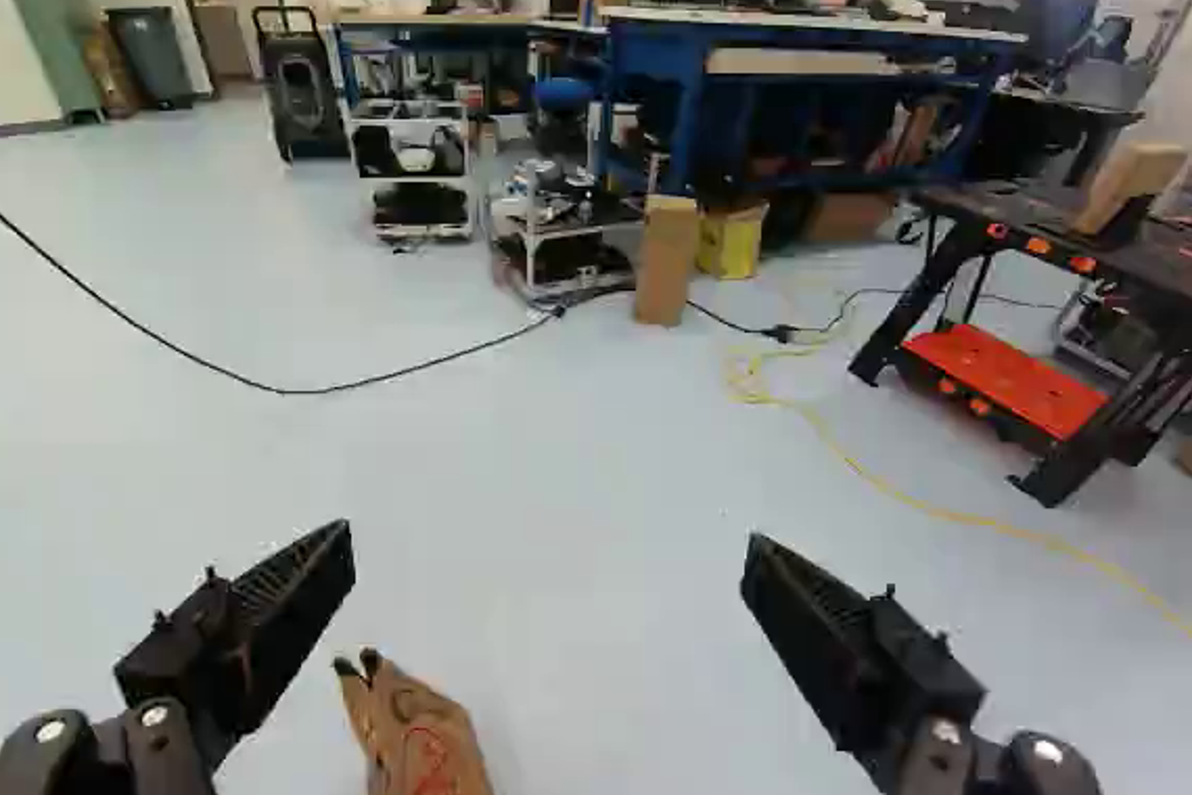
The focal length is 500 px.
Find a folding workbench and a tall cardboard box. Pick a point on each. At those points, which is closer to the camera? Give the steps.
Folding workbench: pixel (1071, 243), depth ~ 88.5 cm
Tall cardboard box: pixel (668, 258), depth ~ 179.9 cm
Depths: 88.5 < 179.9
Closer: folding workbench
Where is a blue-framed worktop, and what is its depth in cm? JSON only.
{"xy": [799, 36], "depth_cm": 146.7}
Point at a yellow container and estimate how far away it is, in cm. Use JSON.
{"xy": [735, 243], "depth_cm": 218.9}
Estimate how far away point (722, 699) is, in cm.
92.2
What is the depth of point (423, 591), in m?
1.073
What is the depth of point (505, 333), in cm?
189.7
